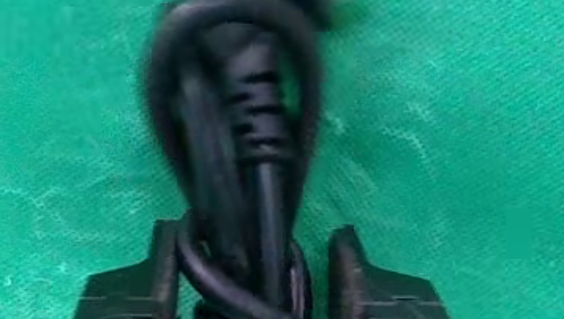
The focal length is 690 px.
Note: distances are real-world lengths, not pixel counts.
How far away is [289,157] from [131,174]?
0.04m

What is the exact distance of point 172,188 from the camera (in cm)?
16.5

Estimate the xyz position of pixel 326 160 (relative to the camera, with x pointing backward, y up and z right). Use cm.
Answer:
(-16.4, -0.1, 1.0)

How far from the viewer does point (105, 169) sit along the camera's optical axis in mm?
165

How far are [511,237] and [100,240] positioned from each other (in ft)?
0.32

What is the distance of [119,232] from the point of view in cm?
16.5

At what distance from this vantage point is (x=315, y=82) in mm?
148

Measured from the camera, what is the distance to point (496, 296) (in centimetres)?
16.5

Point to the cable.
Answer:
(250, 123)

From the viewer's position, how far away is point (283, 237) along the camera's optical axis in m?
0.14

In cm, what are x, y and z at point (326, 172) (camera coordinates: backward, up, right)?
(-16.4, -0.4, 1.0)

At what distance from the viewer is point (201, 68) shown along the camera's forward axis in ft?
0.48

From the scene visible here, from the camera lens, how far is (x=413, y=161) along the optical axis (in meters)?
0.16

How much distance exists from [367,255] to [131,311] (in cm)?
6.4

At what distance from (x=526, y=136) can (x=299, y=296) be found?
6.4 centimetres
